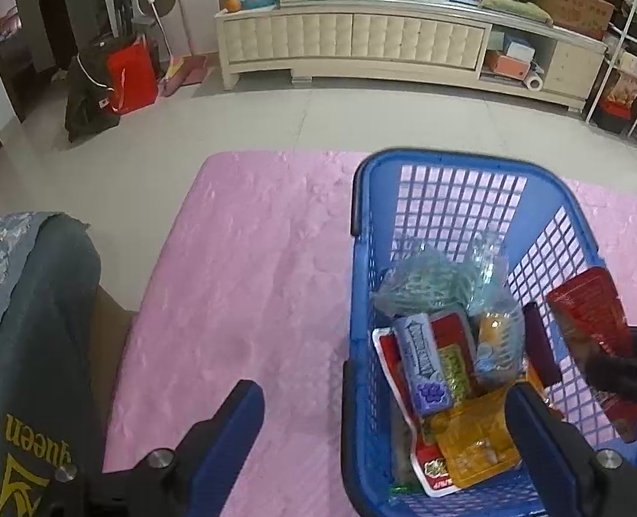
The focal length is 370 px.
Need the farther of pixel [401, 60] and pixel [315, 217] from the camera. pixel [401, 60]
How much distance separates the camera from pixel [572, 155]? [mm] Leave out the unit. 1149
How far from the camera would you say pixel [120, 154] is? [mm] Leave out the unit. 1314
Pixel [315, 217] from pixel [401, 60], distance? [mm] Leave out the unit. 1260
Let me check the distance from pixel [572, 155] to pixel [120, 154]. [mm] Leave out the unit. 1833
